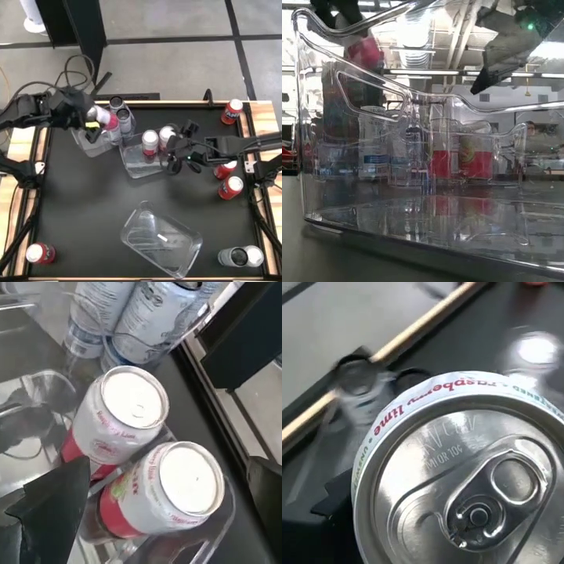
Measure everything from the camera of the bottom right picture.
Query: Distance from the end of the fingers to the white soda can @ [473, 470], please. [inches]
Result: 2.0 in
